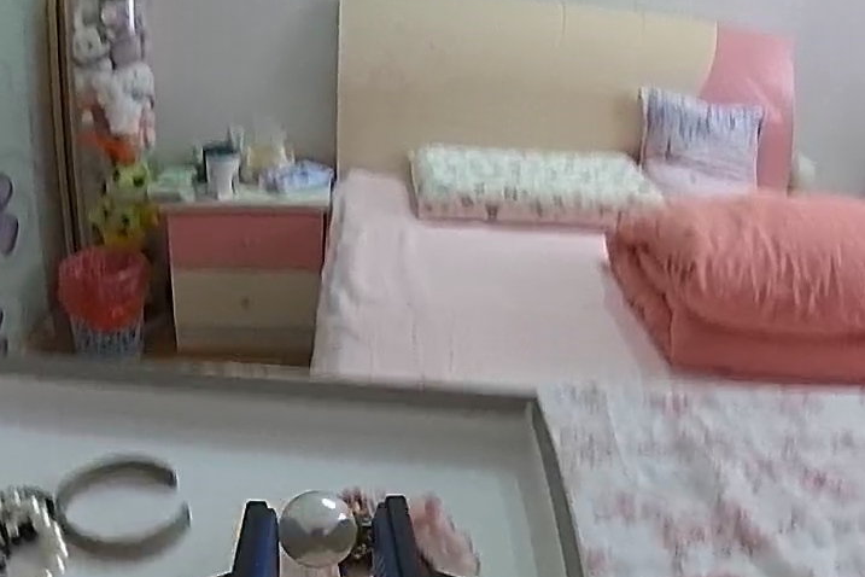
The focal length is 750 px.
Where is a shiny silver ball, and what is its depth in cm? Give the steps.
Location: (317, 524)
Opposite edges: (319, 491), (319, 566)
Apparent size = 566 - 491 = 75 px
Real size: about 1.3 cm
Depth = focal length * real size / apparent size = 750 * 1.3 / 75 = 13.0 cm
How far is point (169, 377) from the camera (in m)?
0.408
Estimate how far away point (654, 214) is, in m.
1.331
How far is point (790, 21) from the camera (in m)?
1.975
